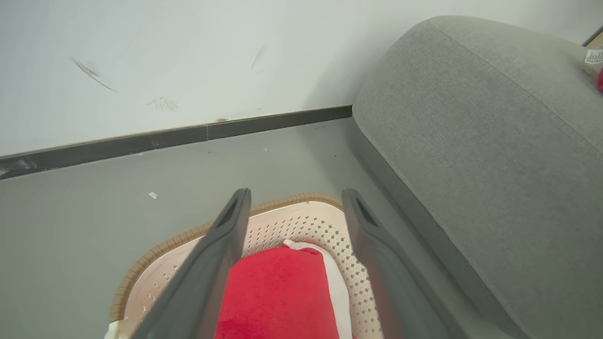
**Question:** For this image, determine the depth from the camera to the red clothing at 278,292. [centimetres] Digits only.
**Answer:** 30.6

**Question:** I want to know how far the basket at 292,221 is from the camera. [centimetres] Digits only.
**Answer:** 33.4

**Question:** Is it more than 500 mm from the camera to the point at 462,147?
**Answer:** Nope

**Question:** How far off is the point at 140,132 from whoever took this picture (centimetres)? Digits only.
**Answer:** 43.4

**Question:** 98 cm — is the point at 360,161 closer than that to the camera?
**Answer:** Yep

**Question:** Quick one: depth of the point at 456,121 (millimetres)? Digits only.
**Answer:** 327

